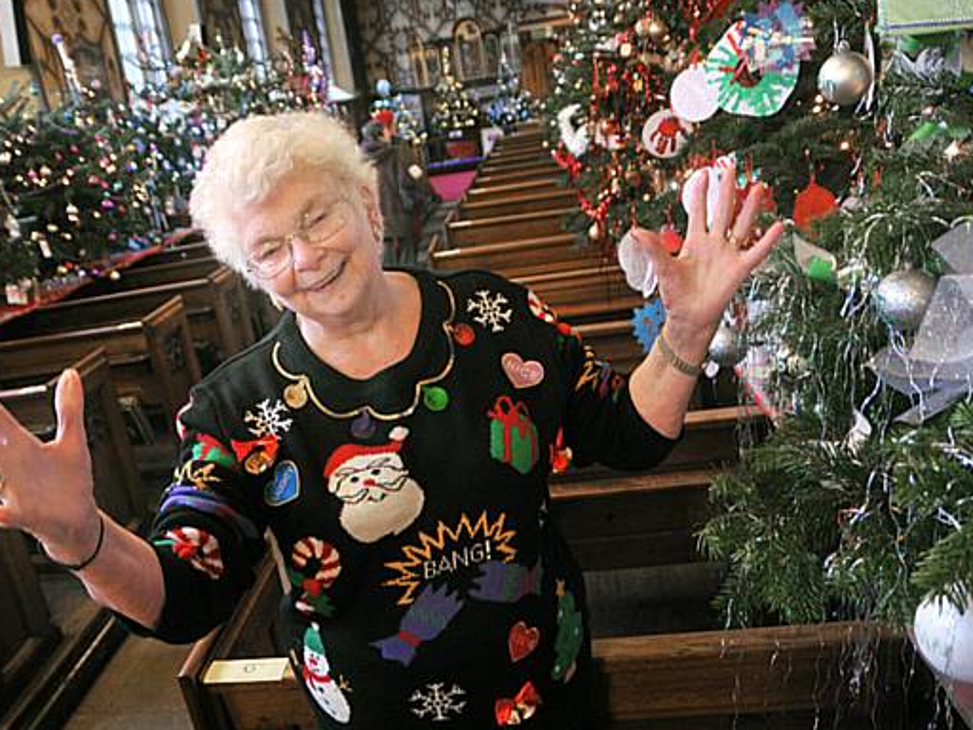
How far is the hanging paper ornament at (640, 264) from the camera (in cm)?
175.9
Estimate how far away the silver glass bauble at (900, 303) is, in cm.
76.2
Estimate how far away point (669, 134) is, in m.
2.559
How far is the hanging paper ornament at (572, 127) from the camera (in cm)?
445.3
